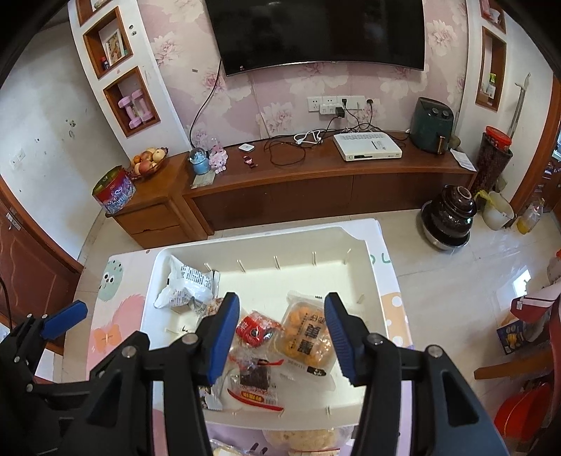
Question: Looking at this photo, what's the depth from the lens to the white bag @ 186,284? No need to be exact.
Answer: Around 28 centimeters.

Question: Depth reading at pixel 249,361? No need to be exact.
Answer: Estimated at 23 centimeters.

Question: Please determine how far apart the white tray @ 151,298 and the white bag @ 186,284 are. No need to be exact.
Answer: They're about 6 centimeters apart.

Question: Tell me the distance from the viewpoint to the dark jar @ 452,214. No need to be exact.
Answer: Roughly 83 centimeters from the viewpoint.

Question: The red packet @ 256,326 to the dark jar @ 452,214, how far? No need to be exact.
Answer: About 111 centimeters.

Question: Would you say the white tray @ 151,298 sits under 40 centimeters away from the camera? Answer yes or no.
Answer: Yes.

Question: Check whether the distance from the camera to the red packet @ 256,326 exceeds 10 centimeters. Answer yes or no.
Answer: Yes.

